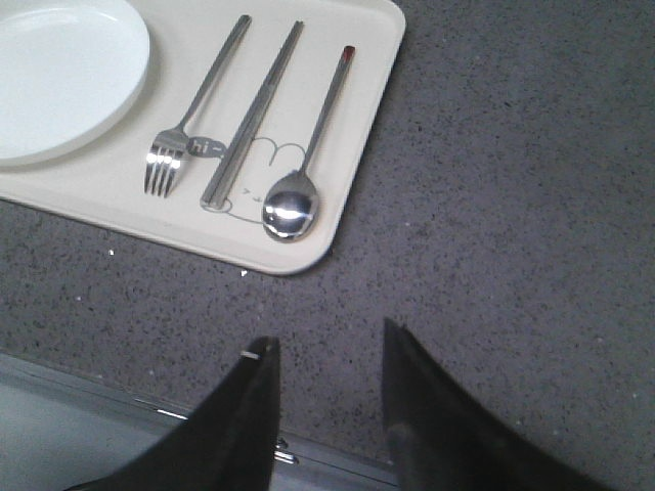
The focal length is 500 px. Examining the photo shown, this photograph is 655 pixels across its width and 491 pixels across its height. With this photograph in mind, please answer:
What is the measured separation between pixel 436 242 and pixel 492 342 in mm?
71

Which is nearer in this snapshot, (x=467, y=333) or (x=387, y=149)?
(x=467, y=333)

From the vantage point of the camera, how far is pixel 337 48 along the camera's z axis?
418mm

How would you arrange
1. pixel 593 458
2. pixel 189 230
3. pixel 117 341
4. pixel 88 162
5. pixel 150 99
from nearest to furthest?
pixel 593 458 < pixel 117 341 < pixel 189 230 < pixel 88 162 < pixel 150 99

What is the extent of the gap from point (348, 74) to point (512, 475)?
1.236 feet

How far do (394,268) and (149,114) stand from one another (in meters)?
0.220

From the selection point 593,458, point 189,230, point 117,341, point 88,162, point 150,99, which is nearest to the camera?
point 593,458

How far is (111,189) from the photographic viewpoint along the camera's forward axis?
35.3 centimetres

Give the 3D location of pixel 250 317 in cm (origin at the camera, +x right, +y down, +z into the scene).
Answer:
(-4.5, 5.2, 30.9)

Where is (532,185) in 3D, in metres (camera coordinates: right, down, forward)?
(0.145, -0.033, 0.353)

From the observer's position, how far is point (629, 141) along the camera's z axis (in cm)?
37.1

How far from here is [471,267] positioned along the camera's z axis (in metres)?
0.323

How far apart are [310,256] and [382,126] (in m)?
0.123

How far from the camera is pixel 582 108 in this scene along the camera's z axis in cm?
38.6

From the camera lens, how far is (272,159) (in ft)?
1.201

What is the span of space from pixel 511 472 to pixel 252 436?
0.038m

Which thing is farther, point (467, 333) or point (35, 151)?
point (35, 151)

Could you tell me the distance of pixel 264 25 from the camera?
1.417 feet

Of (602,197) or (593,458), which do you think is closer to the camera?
(593,458)

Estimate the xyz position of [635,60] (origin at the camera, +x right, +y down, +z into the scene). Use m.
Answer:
(0.251, -0.139, 0.410)

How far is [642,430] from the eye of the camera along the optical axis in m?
0.277

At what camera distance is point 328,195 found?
1.146 feet

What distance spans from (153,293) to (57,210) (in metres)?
0.094
